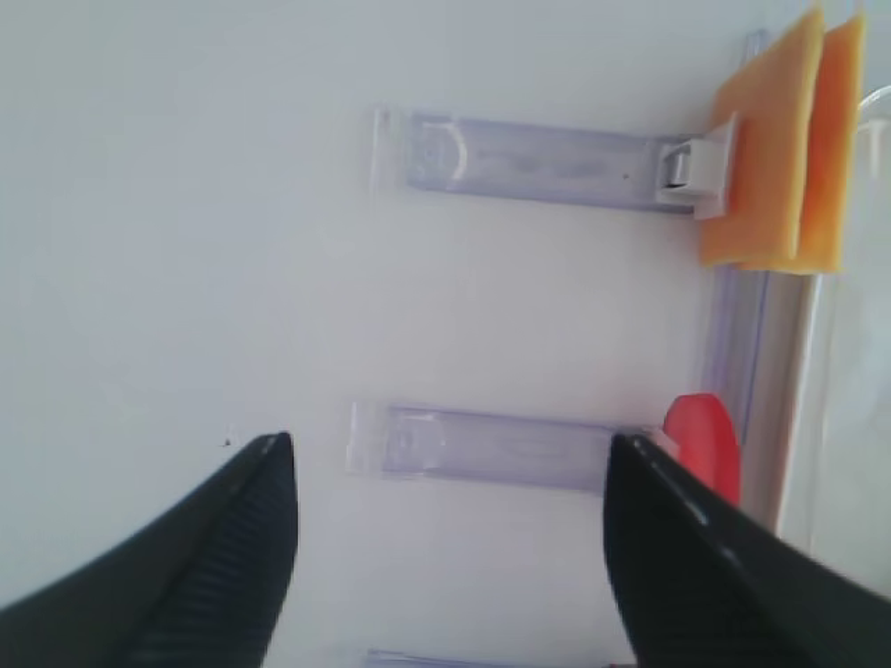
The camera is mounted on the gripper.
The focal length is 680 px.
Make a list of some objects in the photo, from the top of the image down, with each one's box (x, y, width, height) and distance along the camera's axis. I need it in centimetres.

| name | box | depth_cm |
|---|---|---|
| orange sponge | [700, 8, 124, 258] | 25.5 |
| orange sponge | [743, 15, 123, 259] | 23.5 |
| clear plastic container | [372, 107, 321, 109] | 32.3 |
| red plastic object | [663, 394, 78, 113] | 26.9 |

